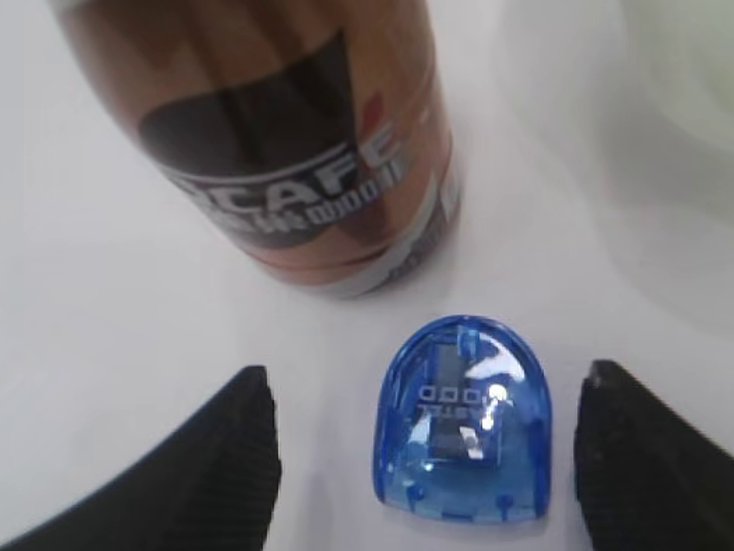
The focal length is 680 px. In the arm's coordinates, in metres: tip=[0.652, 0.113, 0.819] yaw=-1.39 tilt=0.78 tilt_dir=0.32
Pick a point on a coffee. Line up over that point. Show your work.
Coffee: at (287, 112)
Spot straight below the gripper: (435, 397)
Gap right in the image ≈ -0.015 m
Gap up in the image ≈ 0.034 m
Image right, in the arm's axes = (cos(yaw), sin(yaw)) = (cos(-1.39), sin(-1.39)) = (0.180, -0.984)
Image up, in the arm's axes = (-sin(yaw), cos(yaw)) = (0.984, 0.180)
Move = gap right · image right + gap up · image up = -0.015 · (0.180, -0.984) + 0.034 · (0.984, 0.180) = (0.031, 0.021) m
Goal = tip + move = (0.652, 0.113) + (0.031, 0.021) = (0.683, 0.134) m
Distance to move = √(0.031² + 0.021²) = 0.037 m
Lined up to begin with (within 0.02 m)? 0.037 ≥ 0.02, so no
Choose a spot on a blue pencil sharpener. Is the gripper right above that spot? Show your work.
Blue pencil sharpener: at (463, 420)
Spot straight below the gripper: (435, 397)
Gap right in the image ≈ 0.006 m
Gap up in the image ≈ -0.004 m
Image right, in the arm's axes = (cos(yaw), sin(yaw)) = (cos(-1.39), sin(-1.39)) = (0.180, -0.984)
Image up, in the arm's axes = (-sin(yaw), cos(yaw)) = (0.984, 0.180)
Move = gap right · image right + gap up · image up = 0.006 · (0.180, -0.984) + (-0.004) · (0.984, 0.180) = (-0.003, -0.007) m
Goal = tip + move = (0.652, 0.113) + (-0.003, -0.007) = (0.649, 0.106) m
Distance to move = √((-0.003)² + (-0.007)²) = 0.008 m
Lined up (within 0.02 m)? 0.008 < 0.02, so yes
